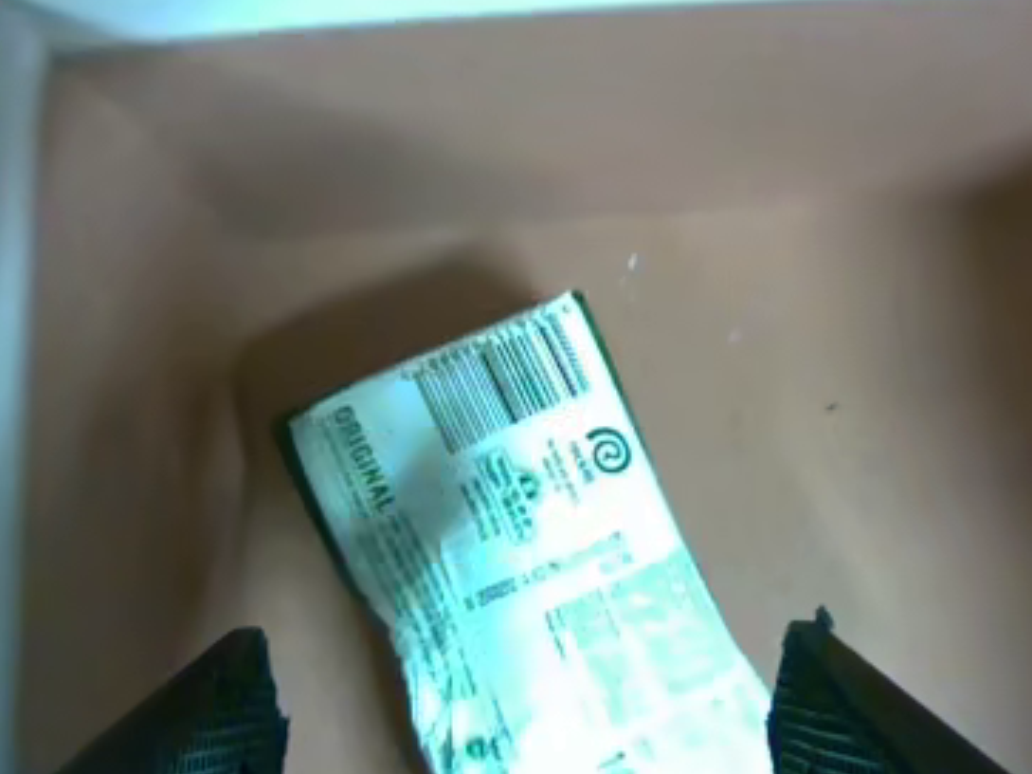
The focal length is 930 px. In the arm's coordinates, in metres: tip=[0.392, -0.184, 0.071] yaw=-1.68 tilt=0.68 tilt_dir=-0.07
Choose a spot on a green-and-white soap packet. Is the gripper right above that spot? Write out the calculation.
Green-and-white soap packet: pixel (518, 579)
Going straight down, the gripper lands at: (533, 635)
Offset right in the picture ~ -0.002 m
Offset up in the picture ~ 0.008 m
Picture right, in the arm's axes = (cos(yaw), sin(yaw)) = (cos(-1.68), sin(-1.68)) = (-0.109, -0.994)
Picture up, in the arm's axes = (-sin(yaw), cos(yaw)) = (0.994, -0.109)
Move = offset right * picture right + offset up * picture up = -0.002 * (-0.109, -0.994) + 0.008 * (0.994, -0.109) = (0.008, 0.001) m
Goal = tip + move = (0.392, -0.184) + (0.008, 0.001) = (0.400, -0.183) m
Length of the move = sqrt(0.008**2 + 0.001**2) = 0.008 m
Lined up (within 0.02 m)? 0.008 < 0.02, so yes
